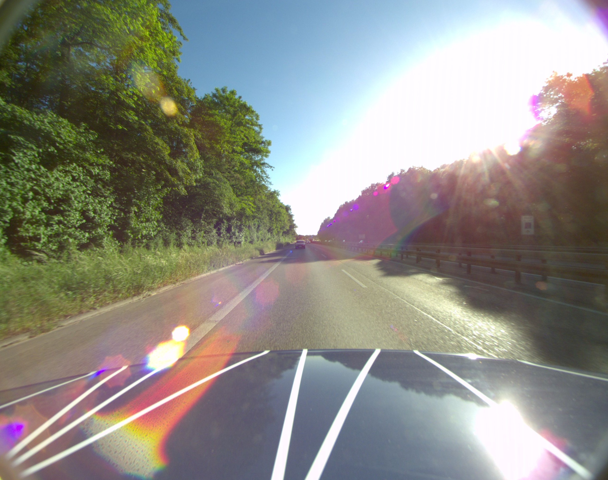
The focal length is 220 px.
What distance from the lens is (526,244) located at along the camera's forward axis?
67.0 ft

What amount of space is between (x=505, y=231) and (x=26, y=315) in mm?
34816

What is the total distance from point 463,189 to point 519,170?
331 inches

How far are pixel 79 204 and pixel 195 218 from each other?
12553mm

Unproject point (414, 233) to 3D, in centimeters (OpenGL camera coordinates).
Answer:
(2301, 130, -4472)

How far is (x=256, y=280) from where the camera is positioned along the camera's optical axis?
915 cm

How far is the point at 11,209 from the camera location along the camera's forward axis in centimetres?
627

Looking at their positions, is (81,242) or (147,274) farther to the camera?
(81,242)

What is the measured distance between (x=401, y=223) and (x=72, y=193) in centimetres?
5533

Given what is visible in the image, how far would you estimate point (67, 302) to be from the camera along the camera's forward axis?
4.84 m

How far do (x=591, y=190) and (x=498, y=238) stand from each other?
896cm

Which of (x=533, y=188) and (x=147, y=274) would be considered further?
(x=533, y=188)

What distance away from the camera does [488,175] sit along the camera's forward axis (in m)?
27.2

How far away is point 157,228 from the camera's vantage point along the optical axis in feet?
43.4

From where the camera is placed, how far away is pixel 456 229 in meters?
31.1

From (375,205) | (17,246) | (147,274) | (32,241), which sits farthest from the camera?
(375,205)

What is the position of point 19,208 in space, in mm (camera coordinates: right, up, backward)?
(-8374, 929, -6411)

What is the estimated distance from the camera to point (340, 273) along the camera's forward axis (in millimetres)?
10108

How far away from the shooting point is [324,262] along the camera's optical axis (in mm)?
14996

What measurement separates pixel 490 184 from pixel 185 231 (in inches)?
1195

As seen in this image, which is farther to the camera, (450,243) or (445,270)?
(450,243)

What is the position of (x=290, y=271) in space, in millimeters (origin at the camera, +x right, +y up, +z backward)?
(-724, -1672, -11480)

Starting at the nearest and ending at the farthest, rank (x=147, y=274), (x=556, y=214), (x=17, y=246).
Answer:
(x=147, y=274) → (x=17, y=246) → (x=556, y=214)
